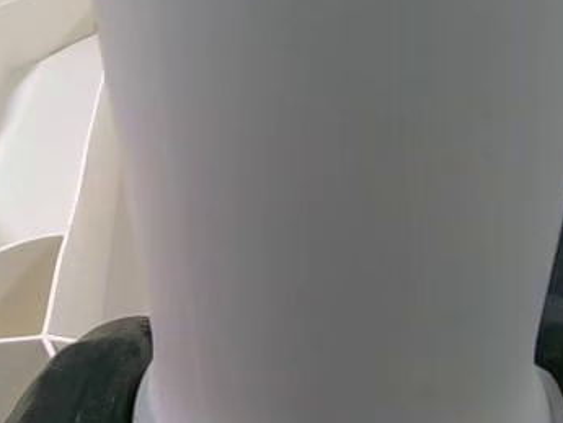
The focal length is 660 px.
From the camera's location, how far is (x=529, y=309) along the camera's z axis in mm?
57

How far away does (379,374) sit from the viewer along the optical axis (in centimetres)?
5.3

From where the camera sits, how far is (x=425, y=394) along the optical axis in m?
0.054

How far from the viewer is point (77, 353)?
0.072 meters

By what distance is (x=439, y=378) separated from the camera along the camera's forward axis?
54mm

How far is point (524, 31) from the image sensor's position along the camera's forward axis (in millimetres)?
51

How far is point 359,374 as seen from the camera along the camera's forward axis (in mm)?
52

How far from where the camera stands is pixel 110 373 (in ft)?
0.225

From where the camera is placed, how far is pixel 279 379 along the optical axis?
0.174ft

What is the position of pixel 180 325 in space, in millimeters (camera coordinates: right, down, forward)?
(-9, 10, 56)

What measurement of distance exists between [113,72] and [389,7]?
2.4 cm

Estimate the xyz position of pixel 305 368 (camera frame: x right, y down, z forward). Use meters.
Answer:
(0.002, 0.013, 0.052)

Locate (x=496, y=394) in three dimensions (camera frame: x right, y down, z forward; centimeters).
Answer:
(1.9, 1.6, 5.7)
